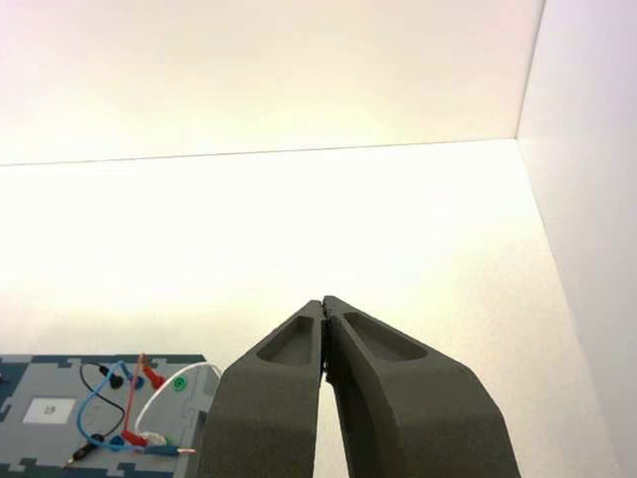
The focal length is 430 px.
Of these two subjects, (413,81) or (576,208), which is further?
(413,81)

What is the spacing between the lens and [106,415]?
391mm

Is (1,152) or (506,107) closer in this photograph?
(506,107)

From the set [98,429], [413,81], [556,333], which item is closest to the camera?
[98,429]

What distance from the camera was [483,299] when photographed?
21.05 inches

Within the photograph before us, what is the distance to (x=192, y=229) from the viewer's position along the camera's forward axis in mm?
688

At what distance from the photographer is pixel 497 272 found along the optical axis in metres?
0.56

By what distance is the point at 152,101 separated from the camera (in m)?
0.74

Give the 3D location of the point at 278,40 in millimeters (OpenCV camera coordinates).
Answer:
(-63, -306, 645)

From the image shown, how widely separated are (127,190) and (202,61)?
0.28m

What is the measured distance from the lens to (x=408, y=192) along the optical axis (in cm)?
68.3

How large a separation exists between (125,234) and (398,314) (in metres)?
0.47

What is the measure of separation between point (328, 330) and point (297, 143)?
693mm

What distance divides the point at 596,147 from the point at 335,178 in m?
0.38

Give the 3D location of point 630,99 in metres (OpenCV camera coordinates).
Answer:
(0.275, -0.124, 0.383)

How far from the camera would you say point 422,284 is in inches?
22.06

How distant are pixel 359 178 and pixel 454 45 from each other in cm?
24.5

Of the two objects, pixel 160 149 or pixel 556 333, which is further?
pixel 160 149

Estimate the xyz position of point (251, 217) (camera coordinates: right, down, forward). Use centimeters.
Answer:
(-11.1, -3.5, 69.0)

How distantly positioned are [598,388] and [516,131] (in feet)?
1.47

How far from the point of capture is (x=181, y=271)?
626 mm

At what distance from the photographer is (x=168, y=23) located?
63.8cm

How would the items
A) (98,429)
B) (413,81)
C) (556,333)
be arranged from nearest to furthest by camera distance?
(98,429)
(556,333)
(413,81)
